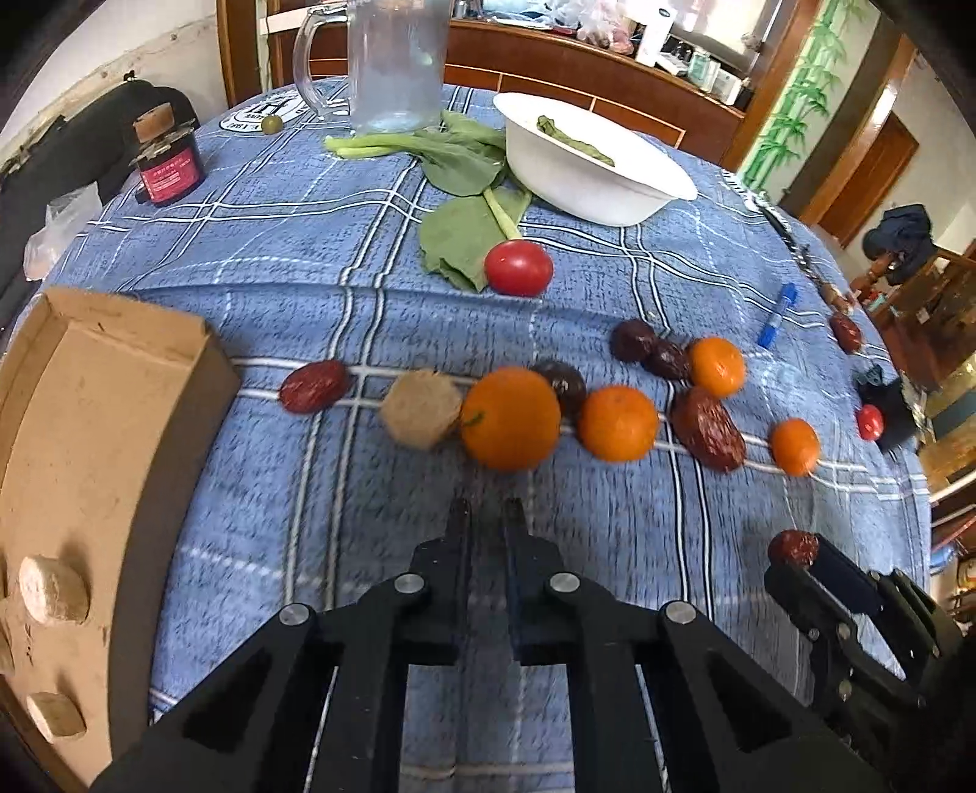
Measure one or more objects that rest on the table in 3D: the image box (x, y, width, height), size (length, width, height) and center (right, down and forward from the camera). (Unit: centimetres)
orange fruit: [460, 367, 101, 104]; [3.2, 3.2, 3.0]; [0.6, 1.2, 13.2] cm
orange fruit: [577, 386, 82, 76]; [2.9, 2.7, 2.5]; [4.8, 1.3, 14.2] cm
red cherry tomato: [484, 239, 69, 58]; [3.1, 2.1, 2.5]; [1.4, -5.8, 17.4] cm

